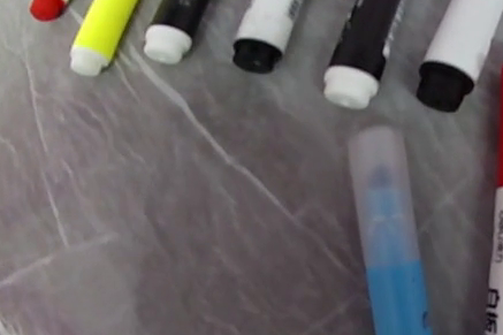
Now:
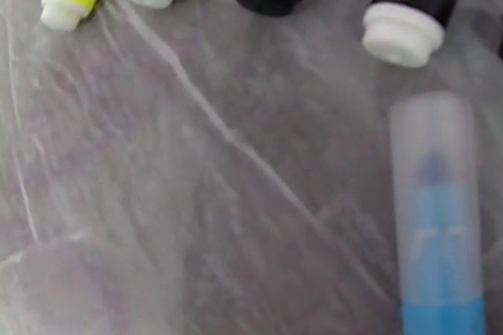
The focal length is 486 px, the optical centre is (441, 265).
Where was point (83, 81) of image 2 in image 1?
[106, 117]
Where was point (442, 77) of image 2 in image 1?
[378, 113]
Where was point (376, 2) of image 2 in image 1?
[332, 65]
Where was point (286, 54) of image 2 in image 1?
[268, 101]
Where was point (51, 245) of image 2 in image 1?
[80, 248]
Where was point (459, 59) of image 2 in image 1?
[389, 100]
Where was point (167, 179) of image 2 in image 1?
[182, 192]
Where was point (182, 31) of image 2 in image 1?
[188, 82]
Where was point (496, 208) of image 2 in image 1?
[419, 204]
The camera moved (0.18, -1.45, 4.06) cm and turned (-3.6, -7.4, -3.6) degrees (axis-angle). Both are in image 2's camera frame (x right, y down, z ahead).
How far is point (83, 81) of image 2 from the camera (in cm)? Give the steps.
In image 1: (106, 117)
Lens distortion: too large to triangulate
Depth ≈ 8.5 cm
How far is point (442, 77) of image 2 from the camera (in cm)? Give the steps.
In image 1: (378, 113)
Lens distortion: too large to triangulate
Depth ≈ 9.1 cm
